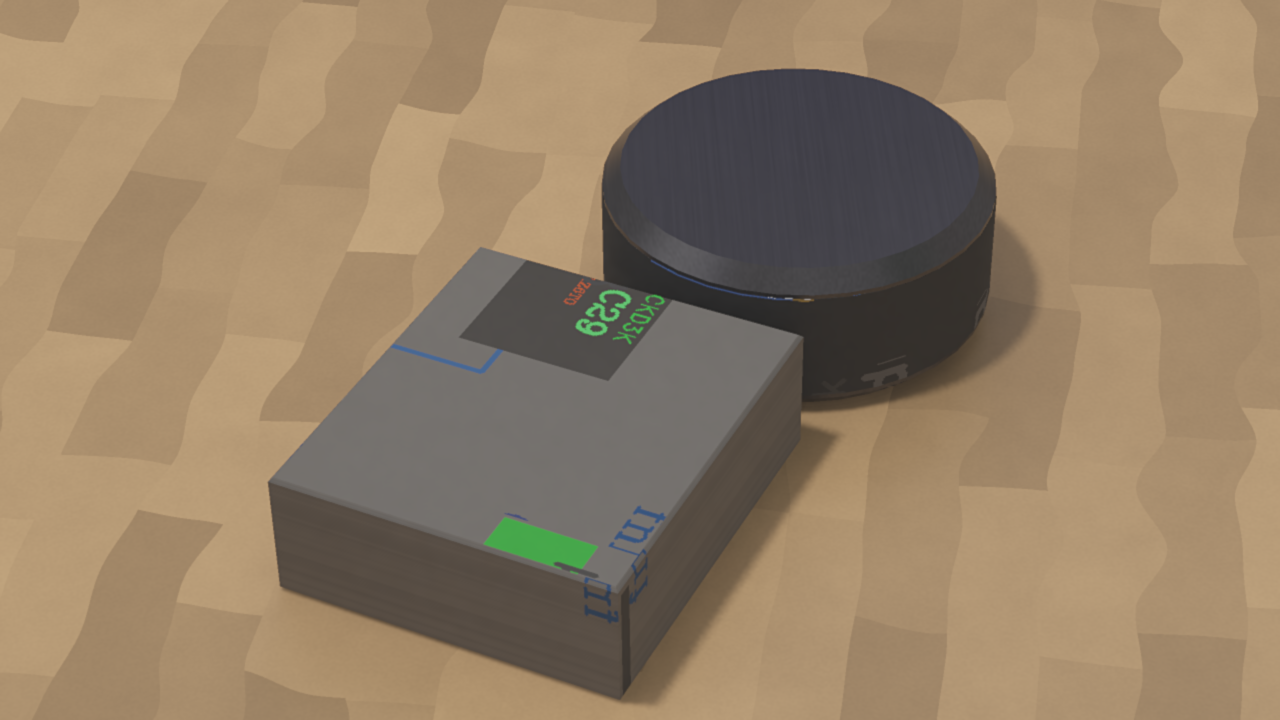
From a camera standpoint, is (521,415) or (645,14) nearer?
(521,415)

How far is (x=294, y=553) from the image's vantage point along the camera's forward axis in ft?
1.83

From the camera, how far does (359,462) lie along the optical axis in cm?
55.1

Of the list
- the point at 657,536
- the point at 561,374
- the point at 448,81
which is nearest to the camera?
the point at 657,536

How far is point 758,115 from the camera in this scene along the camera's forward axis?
2.080 feet

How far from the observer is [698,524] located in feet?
1.81

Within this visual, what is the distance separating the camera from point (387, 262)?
65.2 centimetres

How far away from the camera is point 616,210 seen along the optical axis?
611 mm

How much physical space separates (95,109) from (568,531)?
8.95 inches

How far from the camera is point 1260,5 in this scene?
0.74 m

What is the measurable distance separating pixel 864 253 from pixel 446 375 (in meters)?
0.09

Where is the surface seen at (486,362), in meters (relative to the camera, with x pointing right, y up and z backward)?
(-0.031, -0.001, -0.575)

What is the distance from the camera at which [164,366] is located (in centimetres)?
62.2

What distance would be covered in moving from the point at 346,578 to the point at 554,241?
13.0 cm

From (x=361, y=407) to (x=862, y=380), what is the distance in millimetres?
109

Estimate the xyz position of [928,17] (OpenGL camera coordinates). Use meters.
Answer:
(0.073, 0.087, -0.734)

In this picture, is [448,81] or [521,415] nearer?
[521,415]
